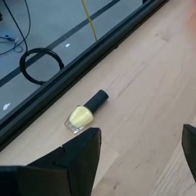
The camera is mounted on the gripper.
[INFO] measured depth of the yellow bottle @ (82, 115): 0.210 m.
[INFO] the black frame rail @ (85, 60) range from camera: 0.259 m.
[INFO] the yellow bottle @ (82, 115)–the black frame rail @ (85, 60) distance: 0.088 m.
[INFO] est. distance pixel (45, 60) to pixel (176, 157): 1.497 m.
[INFO] pixel (168, 112) depth value: 0.209 m.
